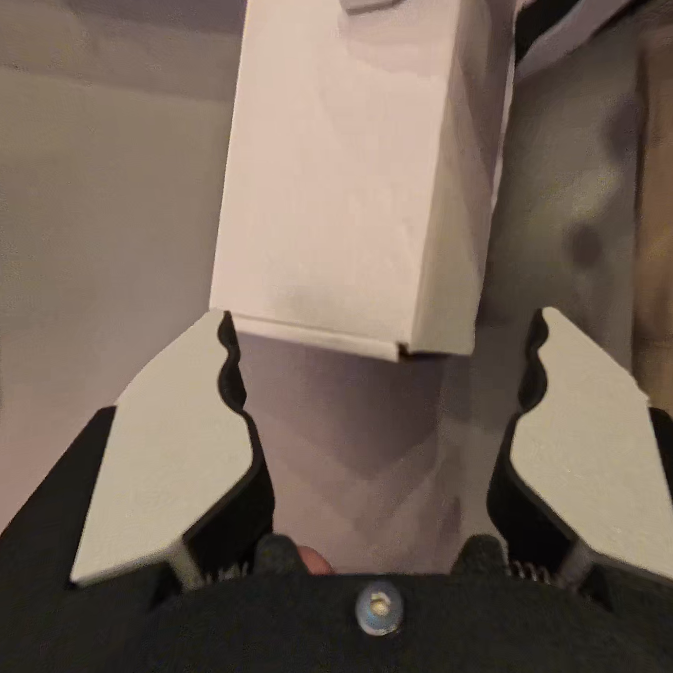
How much distance separates the camera from the shut white mailer box at pixel (360, 151) in inches? Reply in plain English.
About 5.5 inches.

Quick one: depth of the point at (300, 292) in inches? Reply in plain English.
It's roughly 6.0 inches from the lens.

How far away does the point at (403, 77) sit from the point where this was shot in inches? Reply in plain English.
I'd say 5.1 inches.

Verify: the point at (450, 166) has smaller depth from the camera than the point at (516, 428).
No.

Judging from the image, how far is the point at (516, 428) from the point at (62, 627) in inches? Reply in plain English.
Somewhere around 3.0 inches.

Of the point at (41, 509) and the point at (285, 370), which one is farther from the camera? Reply in plain English.
The more distant is the point at (285, 370).

How far away does the point at (62, 627) sit from the point where this was shot in inches? Reply in plain English.
That's 2.2 inches.

What's the distance between the shut white mailer box at pixel (360, 151) and the point at (300, 292) in inches? Reply in plain English.
Somewhere around 2.2 inches.

